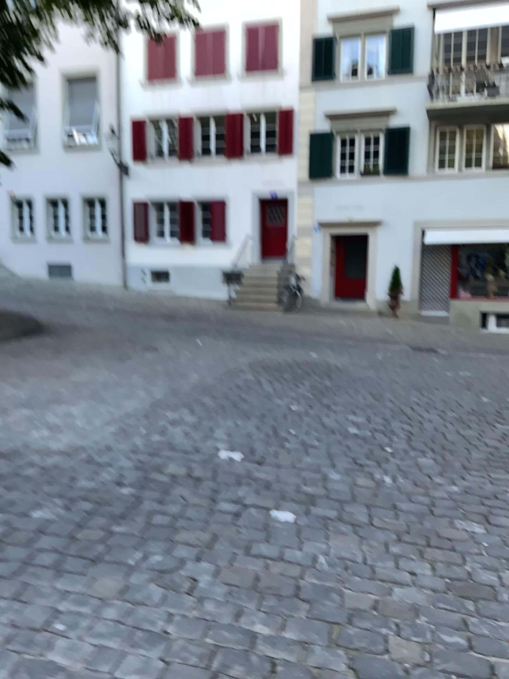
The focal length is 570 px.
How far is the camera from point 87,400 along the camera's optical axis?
4891mm

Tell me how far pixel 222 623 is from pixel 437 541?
124 cm

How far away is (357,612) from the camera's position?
2.13 metres

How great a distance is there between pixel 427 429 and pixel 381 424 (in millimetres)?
363

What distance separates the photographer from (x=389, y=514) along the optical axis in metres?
3.00

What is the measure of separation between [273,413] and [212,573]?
2663 mm

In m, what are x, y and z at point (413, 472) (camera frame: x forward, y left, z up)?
(3.66, -1.03, -0.90)

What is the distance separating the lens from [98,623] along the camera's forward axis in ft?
6.42

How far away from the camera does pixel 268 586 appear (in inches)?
88.7

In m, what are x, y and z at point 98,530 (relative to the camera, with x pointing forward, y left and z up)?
(2.62, 0.72, -0.91)

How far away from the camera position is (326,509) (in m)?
3.01

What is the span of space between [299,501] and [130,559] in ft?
3.41

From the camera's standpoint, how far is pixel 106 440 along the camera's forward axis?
3895 millimetres

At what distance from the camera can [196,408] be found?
4.91 meters

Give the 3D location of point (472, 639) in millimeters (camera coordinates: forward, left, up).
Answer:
(2008, -770, -1082)

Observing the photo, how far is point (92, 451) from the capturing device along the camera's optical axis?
12.0 ft

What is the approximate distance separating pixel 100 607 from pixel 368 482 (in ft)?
6.10
